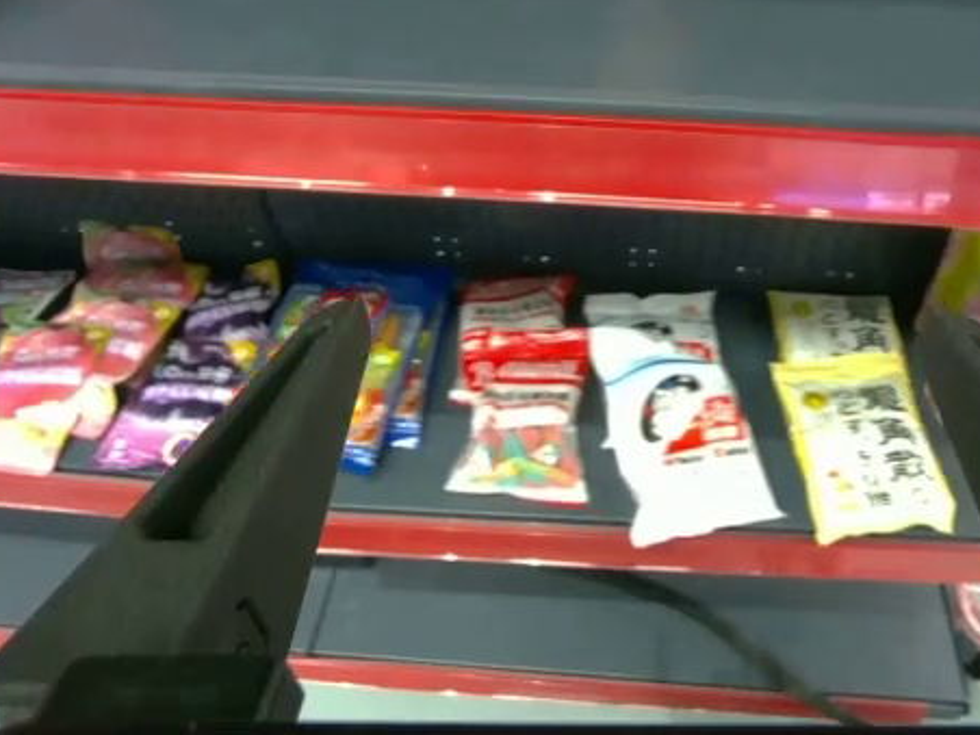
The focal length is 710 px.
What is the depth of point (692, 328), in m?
0.66
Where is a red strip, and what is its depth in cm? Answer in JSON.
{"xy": [671, 163], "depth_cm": 28.8}
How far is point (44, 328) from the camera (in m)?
0.66
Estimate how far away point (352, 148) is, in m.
0.30
